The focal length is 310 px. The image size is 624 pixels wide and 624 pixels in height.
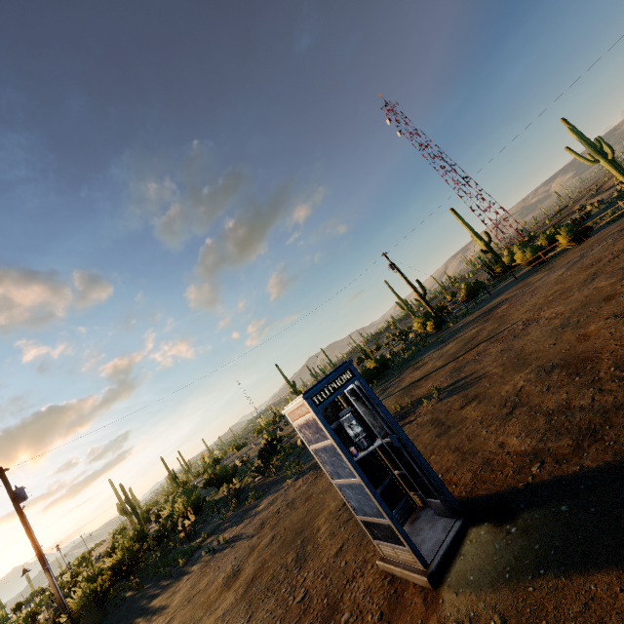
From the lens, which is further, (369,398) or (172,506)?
(172,506)

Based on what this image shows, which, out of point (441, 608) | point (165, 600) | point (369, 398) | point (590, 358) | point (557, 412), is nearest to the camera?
point (441, 608)

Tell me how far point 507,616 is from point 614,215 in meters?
23.4

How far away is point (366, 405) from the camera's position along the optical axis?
4.68 meters

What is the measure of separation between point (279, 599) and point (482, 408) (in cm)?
567

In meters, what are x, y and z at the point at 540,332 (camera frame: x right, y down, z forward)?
(6.64, 0.61, 9.06)

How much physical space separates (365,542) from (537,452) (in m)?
3.25

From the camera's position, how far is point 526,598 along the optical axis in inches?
116

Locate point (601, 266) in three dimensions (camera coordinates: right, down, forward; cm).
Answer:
(1009, -158, 1089)

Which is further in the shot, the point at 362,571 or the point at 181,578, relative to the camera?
the point at 181,578

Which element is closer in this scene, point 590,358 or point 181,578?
point 590,358

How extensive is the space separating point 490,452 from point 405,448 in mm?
1983

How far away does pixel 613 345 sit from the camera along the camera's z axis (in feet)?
19.1

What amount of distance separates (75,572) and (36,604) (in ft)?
12.1

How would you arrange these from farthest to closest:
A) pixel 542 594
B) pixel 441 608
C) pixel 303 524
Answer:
pixel 303 524, pixel 441 608, pixel 542 594

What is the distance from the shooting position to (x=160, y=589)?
454 inches

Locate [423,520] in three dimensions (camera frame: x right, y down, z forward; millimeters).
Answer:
(1674, 3122, 4680)

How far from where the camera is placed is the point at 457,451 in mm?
6180

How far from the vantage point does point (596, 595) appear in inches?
102

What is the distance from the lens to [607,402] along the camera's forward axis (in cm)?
455

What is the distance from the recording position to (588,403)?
4.82 metres

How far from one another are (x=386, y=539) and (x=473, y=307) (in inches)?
961

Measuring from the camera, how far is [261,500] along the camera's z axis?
45.2 ft
